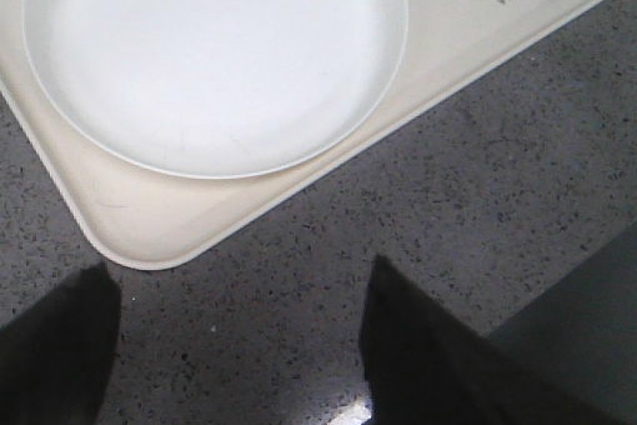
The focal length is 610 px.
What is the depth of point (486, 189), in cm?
28.5
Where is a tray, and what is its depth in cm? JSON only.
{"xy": [149, 220], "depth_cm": 27.5}
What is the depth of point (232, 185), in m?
0.282
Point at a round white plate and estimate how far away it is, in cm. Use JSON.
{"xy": [216, 39], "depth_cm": 31.0}
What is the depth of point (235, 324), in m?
0.260
